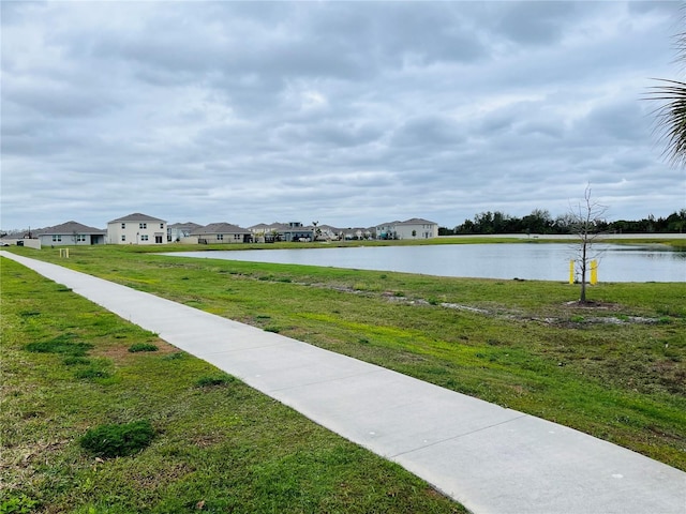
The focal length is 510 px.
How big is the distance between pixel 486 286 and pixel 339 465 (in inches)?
683

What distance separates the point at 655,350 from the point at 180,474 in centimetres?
884

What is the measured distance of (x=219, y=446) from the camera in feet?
13.8

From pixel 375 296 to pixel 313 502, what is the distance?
47.5 feet

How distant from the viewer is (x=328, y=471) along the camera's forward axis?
3771 millimetres

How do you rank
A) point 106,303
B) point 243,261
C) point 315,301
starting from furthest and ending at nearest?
point 243,261 → point 315,301 → point 106,303

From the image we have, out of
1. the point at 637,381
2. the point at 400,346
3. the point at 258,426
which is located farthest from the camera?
the point at 400,346

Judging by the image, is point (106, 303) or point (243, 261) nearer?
point (106, 303)

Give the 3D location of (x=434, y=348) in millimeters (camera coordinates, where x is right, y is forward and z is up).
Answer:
(1662, 9219, -1662)

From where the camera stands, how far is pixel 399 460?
3957mm

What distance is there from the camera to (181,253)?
6738 centimetres

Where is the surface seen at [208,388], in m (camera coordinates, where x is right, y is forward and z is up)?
(-1.54, 5.82, -1.50)

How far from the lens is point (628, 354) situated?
29.7 ft

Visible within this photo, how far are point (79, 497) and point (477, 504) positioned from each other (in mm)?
2669

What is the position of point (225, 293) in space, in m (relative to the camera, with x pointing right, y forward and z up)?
(-3.99, 17.28, -1.26)

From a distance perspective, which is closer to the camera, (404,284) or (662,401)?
(662,401)

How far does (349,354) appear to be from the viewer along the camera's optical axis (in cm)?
759

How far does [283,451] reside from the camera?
4121 mm

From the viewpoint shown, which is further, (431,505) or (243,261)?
(243,261)

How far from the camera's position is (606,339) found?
10.3 m

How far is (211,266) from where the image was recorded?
34.2 meters

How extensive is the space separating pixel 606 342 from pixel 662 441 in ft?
19.1

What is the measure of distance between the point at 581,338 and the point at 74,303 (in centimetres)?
1189
